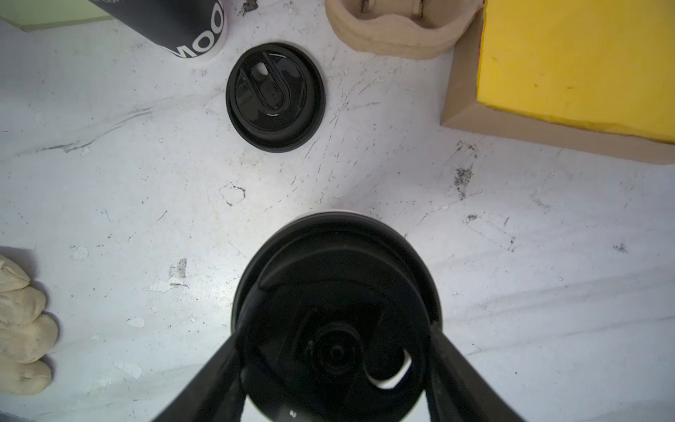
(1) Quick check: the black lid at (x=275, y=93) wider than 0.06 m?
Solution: Yes.
